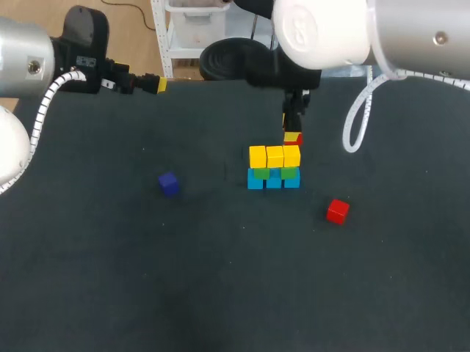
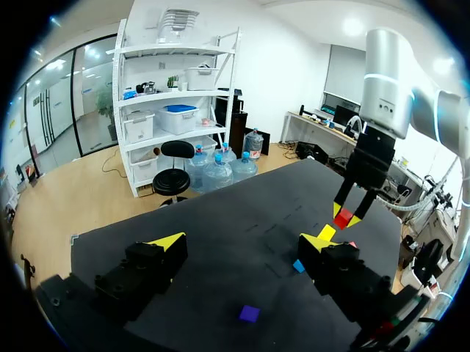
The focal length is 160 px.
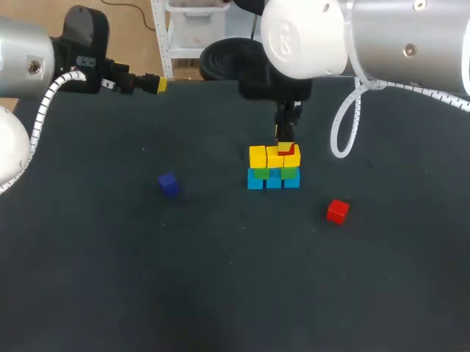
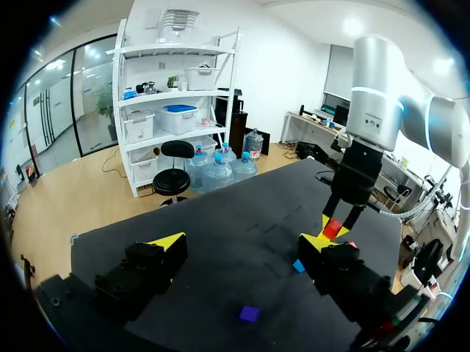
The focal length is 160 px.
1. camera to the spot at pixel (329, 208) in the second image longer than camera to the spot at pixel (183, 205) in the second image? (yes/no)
yes
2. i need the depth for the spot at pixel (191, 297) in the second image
229 mm
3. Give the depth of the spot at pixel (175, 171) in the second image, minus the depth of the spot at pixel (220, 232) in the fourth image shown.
829 mm
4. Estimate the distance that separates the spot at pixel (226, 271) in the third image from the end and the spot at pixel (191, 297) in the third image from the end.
99 mm
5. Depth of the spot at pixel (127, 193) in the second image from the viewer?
1377 mm
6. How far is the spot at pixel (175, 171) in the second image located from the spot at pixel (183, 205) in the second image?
874 mm
